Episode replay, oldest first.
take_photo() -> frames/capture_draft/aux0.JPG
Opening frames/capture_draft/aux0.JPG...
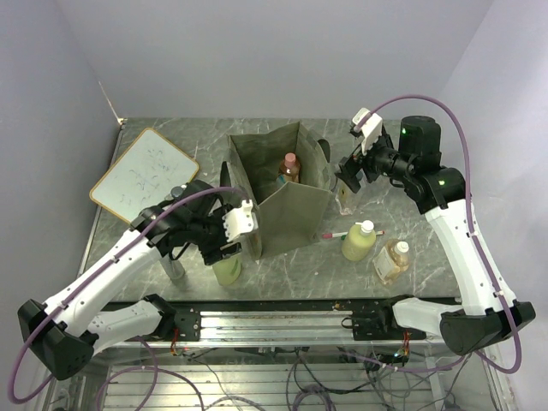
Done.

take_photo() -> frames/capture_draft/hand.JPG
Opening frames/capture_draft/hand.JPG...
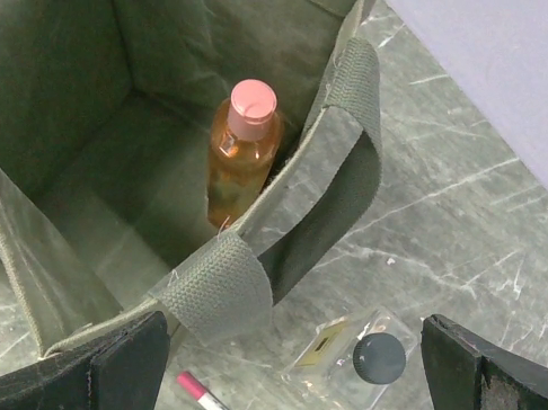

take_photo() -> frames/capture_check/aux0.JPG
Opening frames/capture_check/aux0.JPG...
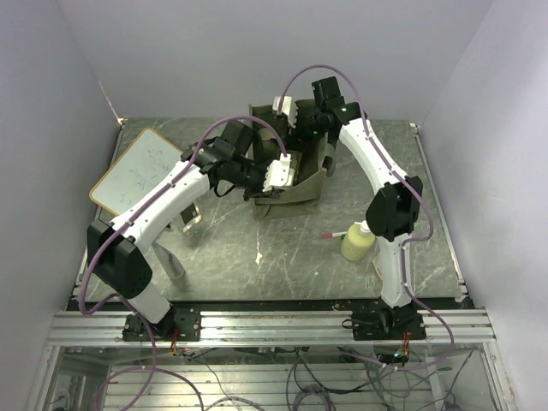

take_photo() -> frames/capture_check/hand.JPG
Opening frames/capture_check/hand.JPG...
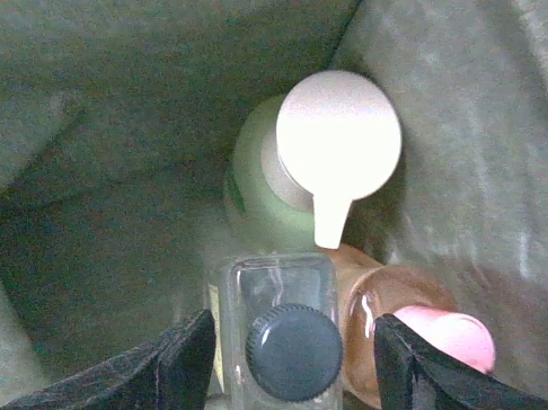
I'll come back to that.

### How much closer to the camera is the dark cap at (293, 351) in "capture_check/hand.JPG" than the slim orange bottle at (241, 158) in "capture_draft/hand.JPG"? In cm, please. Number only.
16.3

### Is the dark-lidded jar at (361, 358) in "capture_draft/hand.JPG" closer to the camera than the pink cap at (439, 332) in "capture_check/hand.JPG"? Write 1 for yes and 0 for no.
0

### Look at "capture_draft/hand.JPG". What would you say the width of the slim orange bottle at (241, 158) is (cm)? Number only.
4.9

